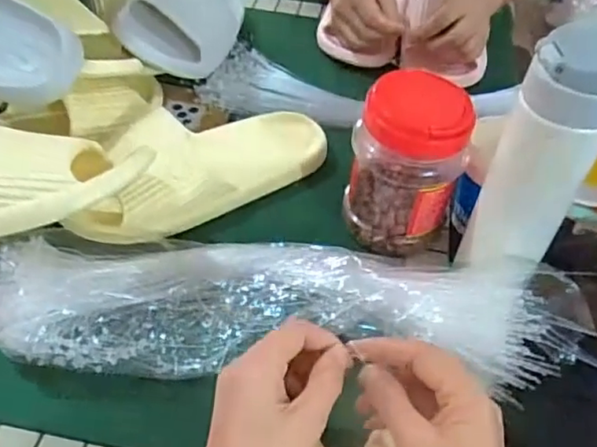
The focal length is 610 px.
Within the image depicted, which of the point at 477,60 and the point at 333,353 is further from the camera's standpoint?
the point at 477,60

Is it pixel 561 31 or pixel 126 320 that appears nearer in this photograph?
pixel 561 31

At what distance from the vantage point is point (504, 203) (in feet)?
1.444

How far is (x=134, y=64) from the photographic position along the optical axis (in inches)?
23.29

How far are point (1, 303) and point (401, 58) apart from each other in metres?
0.532

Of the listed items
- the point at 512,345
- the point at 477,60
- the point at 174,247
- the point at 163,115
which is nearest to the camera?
the point at 512,345

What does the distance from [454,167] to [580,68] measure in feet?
0.481

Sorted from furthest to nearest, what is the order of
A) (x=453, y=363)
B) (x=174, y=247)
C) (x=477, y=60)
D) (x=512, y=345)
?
(x=477, y=60) → (x=174, y=247) → (x=512, y=345) → (x=453, y=363)

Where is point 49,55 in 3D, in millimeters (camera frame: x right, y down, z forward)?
(-209, -141, 513)

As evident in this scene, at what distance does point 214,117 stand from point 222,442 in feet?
1.392

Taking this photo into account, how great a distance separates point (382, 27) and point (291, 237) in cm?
30.9

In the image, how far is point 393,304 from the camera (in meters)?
0.445

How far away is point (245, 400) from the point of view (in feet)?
1.075

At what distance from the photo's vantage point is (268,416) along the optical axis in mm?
323

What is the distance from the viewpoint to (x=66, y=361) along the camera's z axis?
0.428 metres

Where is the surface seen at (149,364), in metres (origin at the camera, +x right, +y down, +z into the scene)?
(-0.107, 0.101, 0.430)

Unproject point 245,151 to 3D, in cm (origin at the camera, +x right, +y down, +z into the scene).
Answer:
(-5.1, -6.9, 58.4)

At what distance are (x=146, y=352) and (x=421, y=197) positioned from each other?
0.246m

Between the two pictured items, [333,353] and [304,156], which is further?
[304,156]

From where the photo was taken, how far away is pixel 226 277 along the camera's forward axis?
484 mm

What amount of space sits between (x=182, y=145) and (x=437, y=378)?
33.1 cm

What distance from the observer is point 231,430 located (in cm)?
31.9

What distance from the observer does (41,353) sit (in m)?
0.422
